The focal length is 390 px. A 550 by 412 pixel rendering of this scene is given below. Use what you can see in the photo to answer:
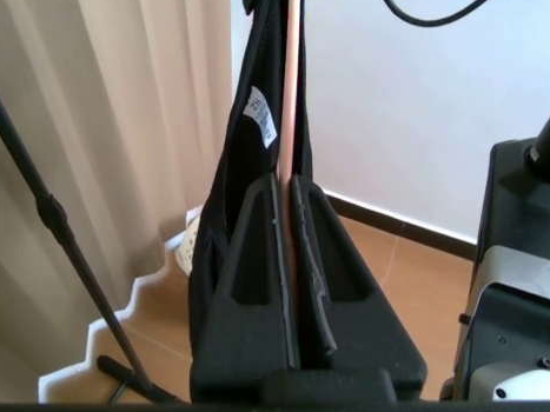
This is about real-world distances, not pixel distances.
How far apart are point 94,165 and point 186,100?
0.409 meters

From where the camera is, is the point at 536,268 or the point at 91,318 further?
the point at 91,318

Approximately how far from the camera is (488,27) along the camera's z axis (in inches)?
41.73

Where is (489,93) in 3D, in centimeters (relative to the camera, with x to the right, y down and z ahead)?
(62.6, -33.1, 116.1)

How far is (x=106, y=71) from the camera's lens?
2.948 ft

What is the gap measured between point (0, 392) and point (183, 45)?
1085mm

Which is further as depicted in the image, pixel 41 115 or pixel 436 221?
pixel 436 221

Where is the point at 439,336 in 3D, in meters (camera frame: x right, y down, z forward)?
(0.561, 0.447, 1.348)

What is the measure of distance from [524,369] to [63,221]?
2.037 ft

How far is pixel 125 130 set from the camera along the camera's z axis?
1.032 m

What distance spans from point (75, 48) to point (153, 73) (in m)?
0.275

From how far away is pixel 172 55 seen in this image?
1.119m

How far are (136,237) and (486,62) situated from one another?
1194 millimetres

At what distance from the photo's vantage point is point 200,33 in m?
1.203

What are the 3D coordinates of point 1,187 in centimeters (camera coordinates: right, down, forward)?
(-58.0, -3.9, 78.0)

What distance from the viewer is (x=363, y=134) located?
1.418m

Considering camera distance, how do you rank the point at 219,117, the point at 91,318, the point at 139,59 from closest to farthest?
the point at 139,59
the point at 91,318
the point at 219,117

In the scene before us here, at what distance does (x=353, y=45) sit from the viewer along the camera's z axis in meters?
1.233

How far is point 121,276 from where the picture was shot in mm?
1295

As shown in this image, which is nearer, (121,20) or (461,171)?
(121,20)

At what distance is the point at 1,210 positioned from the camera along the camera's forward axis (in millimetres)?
792

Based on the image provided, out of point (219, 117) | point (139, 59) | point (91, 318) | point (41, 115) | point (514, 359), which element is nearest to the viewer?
point (514, 359)

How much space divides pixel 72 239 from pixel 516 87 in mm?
1204
